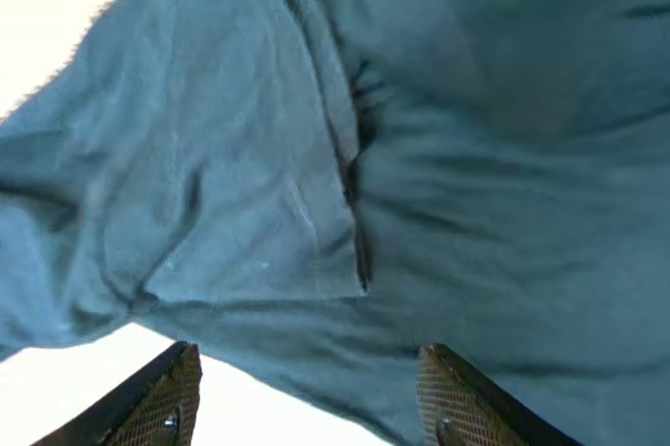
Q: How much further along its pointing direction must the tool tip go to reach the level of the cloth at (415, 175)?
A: approximately 8.7 cm
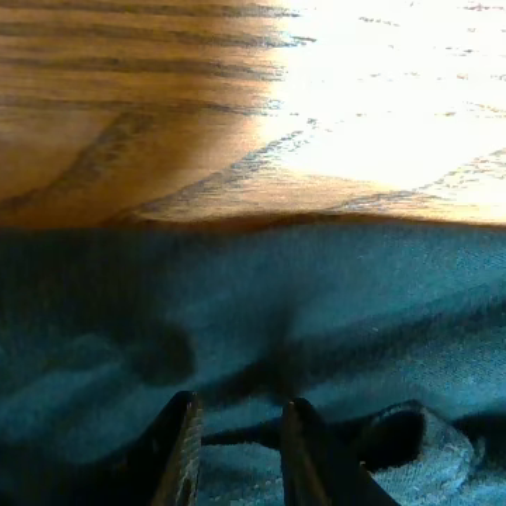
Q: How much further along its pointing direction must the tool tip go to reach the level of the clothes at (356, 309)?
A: approximately 1.2 cm
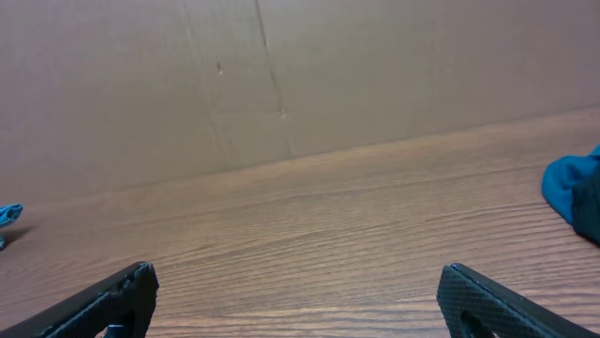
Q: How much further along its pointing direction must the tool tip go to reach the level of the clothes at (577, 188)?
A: approximately 21.7 cm
